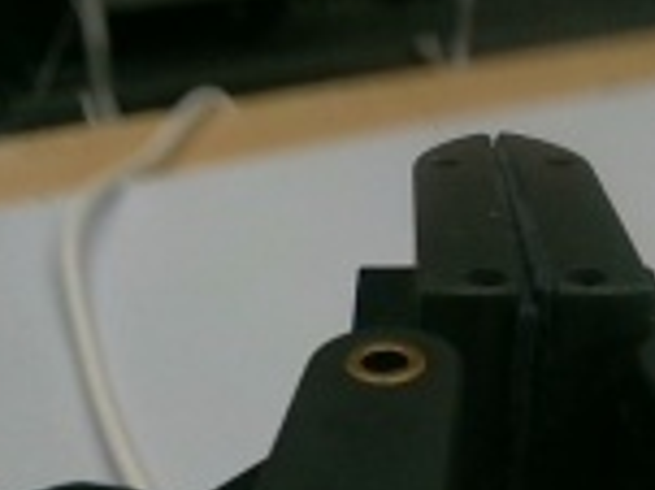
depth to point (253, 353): 353 mm
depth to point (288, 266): 399 mm
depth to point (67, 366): 346 mm
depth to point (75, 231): 401 mm
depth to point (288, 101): 562 mm
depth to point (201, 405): 330 mm
